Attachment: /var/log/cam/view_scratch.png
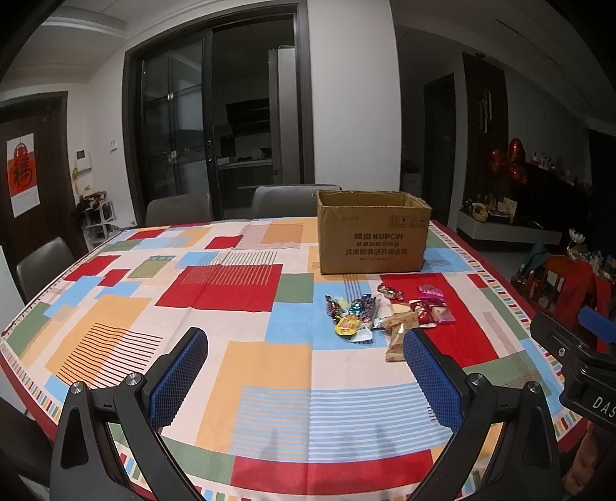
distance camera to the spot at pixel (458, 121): 77.5in
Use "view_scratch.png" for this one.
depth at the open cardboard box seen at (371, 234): 18.0in
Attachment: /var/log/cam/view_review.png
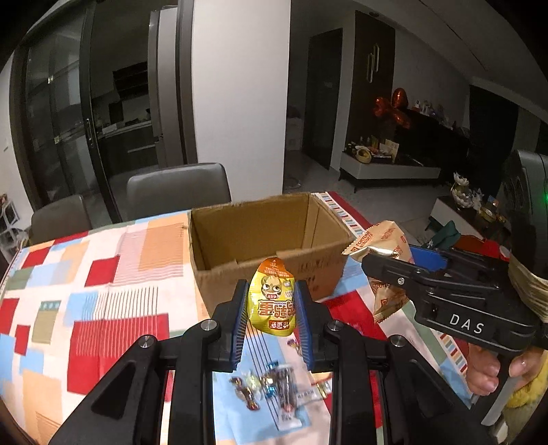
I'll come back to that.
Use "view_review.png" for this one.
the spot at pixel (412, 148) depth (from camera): 95.5in
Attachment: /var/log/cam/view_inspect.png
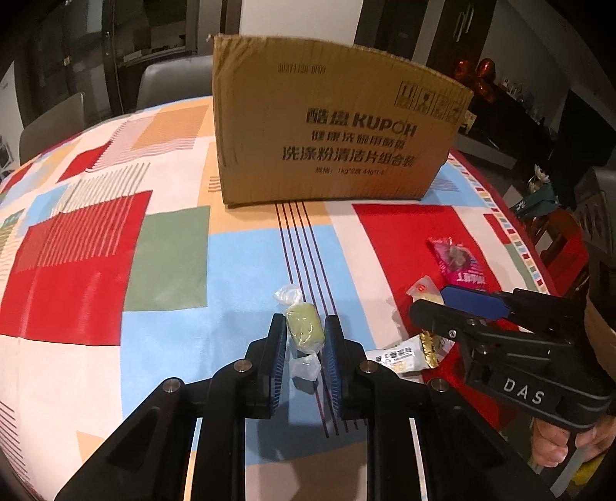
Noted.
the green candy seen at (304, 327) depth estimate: 4.6in
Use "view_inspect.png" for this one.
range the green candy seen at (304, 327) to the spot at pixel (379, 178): 6.8in
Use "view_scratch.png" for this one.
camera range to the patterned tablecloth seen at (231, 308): 16.3in
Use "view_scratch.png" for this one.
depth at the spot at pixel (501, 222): 74.6in
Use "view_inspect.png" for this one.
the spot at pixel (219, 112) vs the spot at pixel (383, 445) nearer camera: The spot at pixel (383, 445)
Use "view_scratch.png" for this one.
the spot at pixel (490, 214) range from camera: 73.4in
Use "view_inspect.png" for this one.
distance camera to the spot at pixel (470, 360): 3.0in
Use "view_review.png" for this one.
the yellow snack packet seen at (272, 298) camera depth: 4.6in
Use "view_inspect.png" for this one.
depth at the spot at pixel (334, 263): 7.6in
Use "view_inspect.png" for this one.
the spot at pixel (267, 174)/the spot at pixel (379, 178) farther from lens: The spot at pixel (379, 178)
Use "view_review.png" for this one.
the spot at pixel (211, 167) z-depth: 25.9in
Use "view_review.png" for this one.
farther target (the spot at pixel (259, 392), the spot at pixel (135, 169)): The spot at pixel (135, 169)
